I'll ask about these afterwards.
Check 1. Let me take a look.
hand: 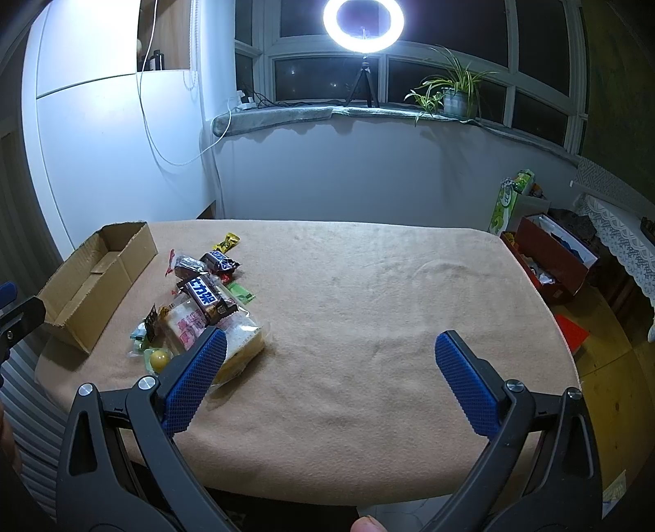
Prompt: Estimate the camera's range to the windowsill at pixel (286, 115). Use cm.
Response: 71 centimeters from the camera.

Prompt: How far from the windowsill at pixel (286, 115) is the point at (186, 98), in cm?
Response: Straight line: 35 centimeters.

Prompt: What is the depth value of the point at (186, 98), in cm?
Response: I'd say 59 centimeters.

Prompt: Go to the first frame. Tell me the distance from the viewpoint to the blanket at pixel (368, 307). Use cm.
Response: That's 30 centimeters.

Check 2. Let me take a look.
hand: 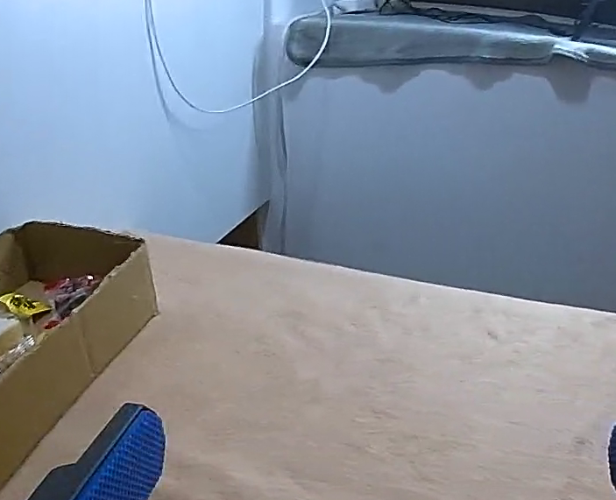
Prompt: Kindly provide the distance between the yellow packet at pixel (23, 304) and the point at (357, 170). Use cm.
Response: About 60 centimeters.

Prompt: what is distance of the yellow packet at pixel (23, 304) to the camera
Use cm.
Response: The camera is 42 centimeters from the yellow packet at pixel (23, 304).

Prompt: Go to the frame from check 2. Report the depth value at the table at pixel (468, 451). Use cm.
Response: Around 30 centimeters.

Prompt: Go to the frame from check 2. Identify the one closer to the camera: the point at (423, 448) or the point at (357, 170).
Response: The point at (423, 448), by the look of it.

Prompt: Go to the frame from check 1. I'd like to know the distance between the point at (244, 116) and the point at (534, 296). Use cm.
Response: About 91 centimeters.

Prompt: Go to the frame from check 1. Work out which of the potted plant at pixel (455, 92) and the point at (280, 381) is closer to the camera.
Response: The point at (280, 381), by the look of it.

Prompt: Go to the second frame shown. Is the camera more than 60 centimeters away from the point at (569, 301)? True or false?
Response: True.

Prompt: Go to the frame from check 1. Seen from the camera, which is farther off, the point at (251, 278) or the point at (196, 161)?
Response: It would be the point at (196, 161).

